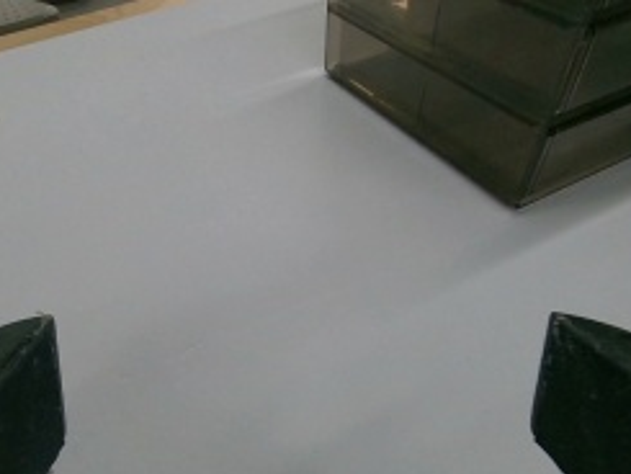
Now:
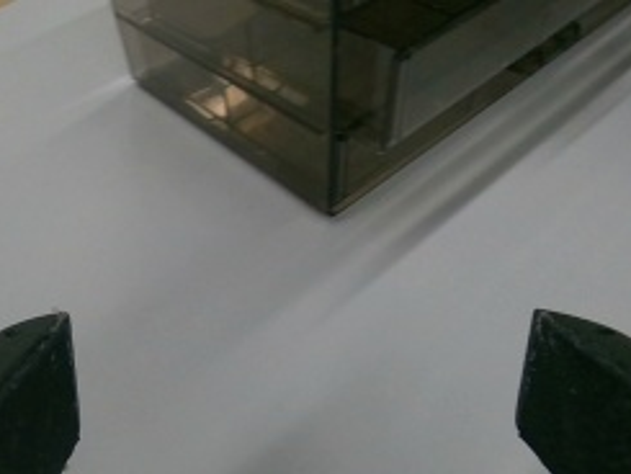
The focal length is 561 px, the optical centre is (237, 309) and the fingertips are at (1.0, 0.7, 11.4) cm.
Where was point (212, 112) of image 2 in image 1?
[409, 105]
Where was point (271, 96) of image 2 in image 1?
[486, 89]
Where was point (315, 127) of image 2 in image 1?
[529, 119]
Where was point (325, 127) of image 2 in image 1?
[540, 119]
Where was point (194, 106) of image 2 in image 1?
[389, 99]
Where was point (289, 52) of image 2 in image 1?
[520, 47]
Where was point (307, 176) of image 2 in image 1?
[502, 170]
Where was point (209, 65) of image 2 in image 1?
[422, 58]
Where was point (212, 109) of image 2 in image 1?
[409, 102]
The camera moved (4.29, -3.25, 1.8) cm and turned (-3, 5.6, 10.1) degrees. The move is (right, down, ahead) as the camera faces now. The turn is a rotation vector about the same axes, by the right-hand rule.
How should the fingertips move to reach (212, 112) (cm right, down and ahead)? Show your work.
Match in image 1: (409, 105)
Lens distortion: small
Without the rotation = (409, 105) rotated by (3, -5.6, -10.1) degrees = (313, 54)
Disparity in x = 313 - 212 = 101 px
Pixels from centre = 313 - 237 = 76 px
Depth = (focal length * move right - pixels from centre * move ahead) / disparity = (561 * 4.29 - 76 * 1.8) / 101 = (2406.69 - 136.8) / 101 = 2269.89 / 101 = 22.5 cm
Right of the camera = (x - centre x) * depth / focal length = (212 - 237) * 22.5 / 561 = -1.0 cm
Down from the camera = (y - centre y) * depth / focal length = (112 - 309) * 22.5 / 561 = -7.9 cm
From the fingertips = (right, down, depth) - fingertips = (-1.0, -7.9, 22.5) - (1.0, 0.7, 11.4) = (-2.0, -8.6, 11.1) cm
Is that point where the fingertips would close? no
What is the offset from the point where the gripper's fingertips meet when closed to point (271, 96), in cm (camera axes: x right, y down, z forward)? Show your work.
Match in image 1: (486, 89)
Lens distortion: small
Without the rotation = (486, 89) rotated by (3, -5.6, -10.1) degrees = (384, 27)
Disparity in x = 384 - 271 = 113 px
Pixels from centre = 384 - 237 = 147 px
Depth = (focal length * move right - pixels from centre * move ahead) / disparity = (561 * 4.29 - 147 * 1.8) / 113 = (2406.69 - 264.6) / 113 = 2142.09 / 113 = 19.0 cm
Right of the camera = (x - centre x) * depth / focal length = (271 - 237) * 19.0 / 561 = 1.2 cm
Down from the camera = (y - centre y) * depth / focal length = (96 - 309) * 19.0 / 561 = -7.2 cm
From the fingertips = (right, down, depth) - fingertips = (1.2, -7.2, 19.0) - (1.0, 0.7, 11.4) = (0.2, -7.9, 7.6) cm
Is that point where the fingertips would close? no
